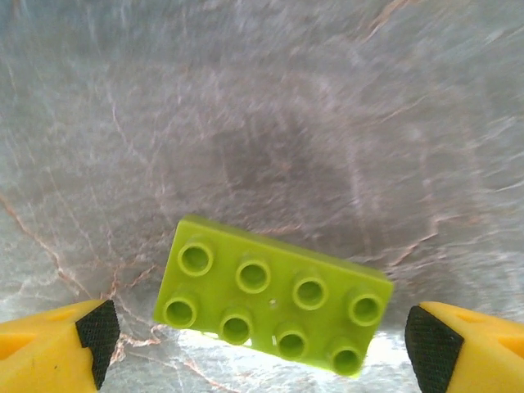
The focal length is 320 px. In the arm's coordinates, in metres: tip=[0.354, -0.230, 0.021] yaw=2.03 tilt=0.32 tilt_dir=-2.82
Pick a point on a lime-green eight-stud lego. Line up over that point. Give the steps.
Lime-green eight-stud lego: at (270, 299)
Where the gripper would land: (262, 316)
Offset right in the image ≈ 0.002 m
Offset up in the image ≈ 0.008 m
Image right, in the arm's axes = (cos(yaw), sin(yaw)) = (cos(2.03), sin(2.03)) = (-0.443, 0.896)
Image up, in the arm's axes = (-sin(yaw), cos(yaw)) = (-0.896, -0.443)
Move = offset right × image right + offset up × image up = 0.002 × (-0.443, 0.896) + 0.008 × (-0.896, -0.443) = (-0.008, -0.002) m
Goal = tip + move = (0.354, -0.230) + (-0.008, -0.002) = (0.346, -0.232) m
Length of the move = √((-0.008)² + (-0.002)²) = 0.008 m
Already lined up (within 0.02 m)? 0.008 < 0.02, so yes
